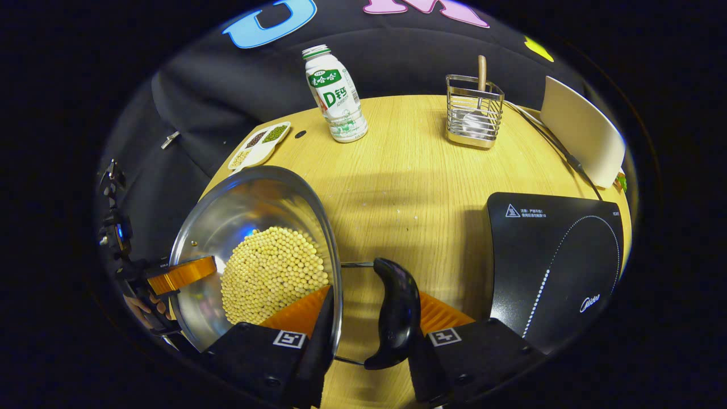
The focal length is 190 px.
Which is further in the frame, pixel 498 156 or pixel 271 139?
pixel 271 139

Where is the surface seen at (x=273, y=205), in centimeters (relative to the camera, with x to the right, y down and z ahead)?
(-11.2, -0.5, 20.5)

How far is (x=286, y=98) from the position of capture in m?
0.490

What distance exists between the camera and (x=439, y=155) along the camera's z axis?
23.1 cm

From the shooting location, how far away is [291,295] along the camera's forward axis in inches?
6.45

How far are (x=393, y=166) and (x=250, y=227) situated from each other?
0.226m

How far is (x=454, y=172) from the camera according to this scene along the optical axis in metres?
0.209

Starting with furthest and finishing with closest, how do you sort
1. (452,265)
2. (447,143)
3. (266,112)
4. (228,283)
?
1. (266,112)
2. (447,143)
3. (228,283)
4. (452,265)

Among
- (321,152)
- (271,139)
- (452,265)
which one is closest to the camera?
(452,265)

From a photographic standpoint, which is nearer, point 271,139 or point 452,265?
point 452,265

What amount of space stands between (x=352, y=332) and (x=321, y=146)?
0.323 meters

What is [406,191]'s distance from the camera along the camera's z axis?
0.695 ft

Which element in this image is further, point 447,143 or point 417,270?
point 447,143

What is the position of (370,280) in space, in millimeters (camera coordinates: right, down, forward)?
(5, 77, 163)

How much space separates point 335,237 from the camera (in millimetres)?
200

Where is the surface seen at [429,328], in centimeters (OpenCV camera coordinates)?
(3.5, 7.2, 7.3)

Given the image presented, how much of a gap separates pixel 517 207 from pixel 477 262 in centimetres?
7.0

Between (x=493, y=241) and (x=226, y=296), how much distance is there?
12.42 inches

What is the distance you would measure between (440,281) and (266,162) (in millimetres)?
383

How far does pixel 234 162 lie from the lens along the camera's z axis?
0.358m

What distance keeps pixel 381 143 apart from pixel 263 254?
25.4 cm

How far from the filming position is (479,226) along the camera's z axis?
16.1 centimetres

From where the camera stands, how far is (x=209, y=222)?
0.637 feet
